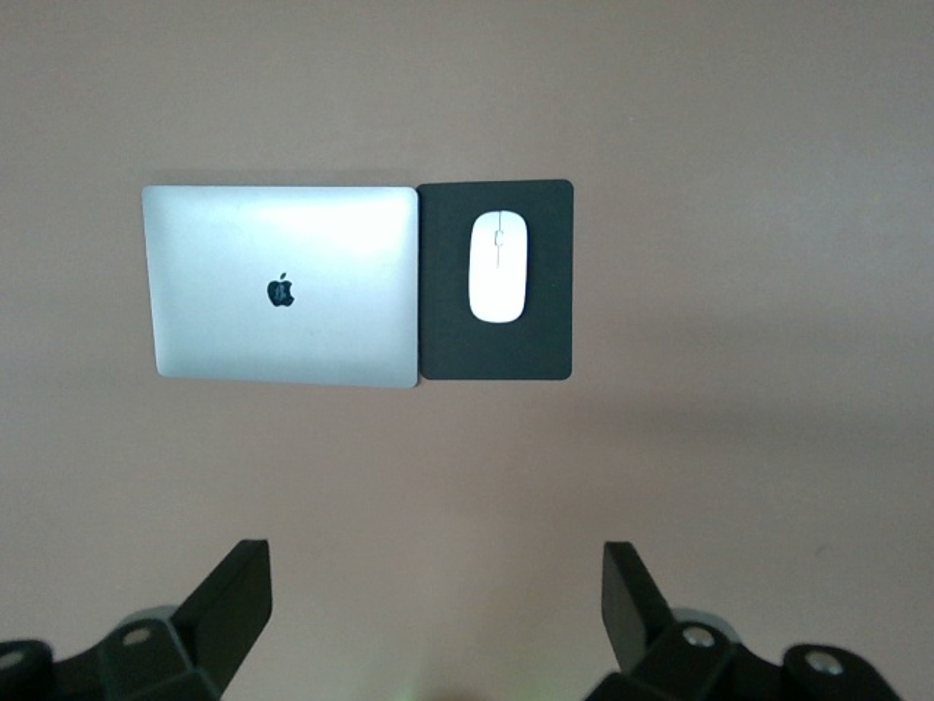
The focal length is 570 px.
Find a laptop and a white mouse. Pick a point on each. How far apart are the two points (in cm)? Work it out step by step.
Laptop: at (280, 284), depth ≈ 61.0 cm
White mouse: at (501, 234), depth ≈ 56.9 cm
Offset across the image ≈ 24.0 cm
Depth offset = 61.0 - 56.9 = 4.1 cm
Straight-line distance = sqrt(offset across the image^2 + depth offset^2) = sqrt(24.0^2 + 4.1^2) = 24.3 cm
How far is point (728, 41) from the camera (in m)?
0.535
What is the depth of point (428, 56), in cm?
56.2
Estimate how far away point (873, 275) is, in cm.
56.2
